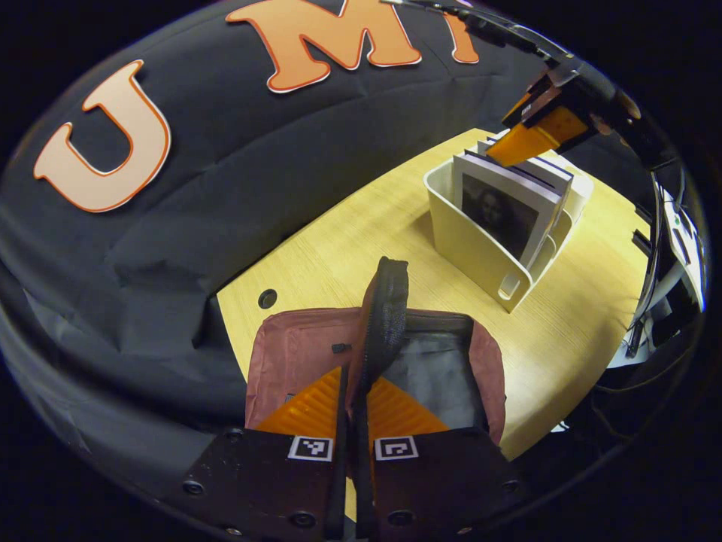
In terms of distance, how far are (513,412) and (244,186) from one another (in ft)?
2.234

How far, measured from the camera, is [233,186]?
386 millimetres

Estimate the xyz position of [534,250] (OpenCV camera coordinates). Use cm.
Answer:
(24.7, -3.4, 27.7)

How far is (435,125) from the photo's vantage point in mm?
560

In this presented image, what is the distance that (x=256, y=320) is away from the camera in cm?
51.0

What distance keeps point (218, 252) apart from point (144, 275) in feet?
0.696

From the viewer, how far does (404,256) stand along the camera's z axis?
1.672 feet

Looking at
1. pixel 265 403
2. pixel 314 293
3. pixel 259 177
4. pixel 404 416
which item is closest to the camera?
pixel 404 416

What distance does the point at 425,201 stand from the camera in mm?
580

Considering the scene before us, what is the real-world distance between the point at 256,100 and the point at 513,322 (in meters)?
0.621

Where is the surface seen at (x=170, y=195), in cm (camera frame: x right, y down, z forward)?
(-34.0, -16.0, 31.4)

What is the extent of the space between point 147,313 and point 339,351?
19.85 inches

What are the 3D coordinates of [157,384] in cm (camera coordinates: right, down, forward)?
(-49.9, 32.0, 37.0)

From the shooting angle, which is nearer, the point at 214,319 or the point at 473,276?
the point at 473,276

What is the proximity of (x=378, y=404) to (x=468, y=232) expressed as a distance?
32.2 centimetres

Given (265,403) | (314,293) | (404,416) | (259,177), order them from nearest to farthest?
(404,416)
(265,403)
(259,177)
(314,293)

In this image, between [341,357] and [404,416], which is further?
[341,357]

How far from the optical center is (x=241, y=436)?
57mm

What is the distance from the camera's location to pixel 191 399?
1.338 ft

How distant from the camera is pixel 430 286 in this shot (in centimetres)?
45.6

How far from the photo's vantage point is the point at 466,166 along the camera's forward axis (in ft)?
0.956

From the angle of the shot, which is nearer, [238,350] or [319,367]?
[319,367]

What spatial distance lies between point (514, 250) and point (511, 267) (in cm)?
4.2
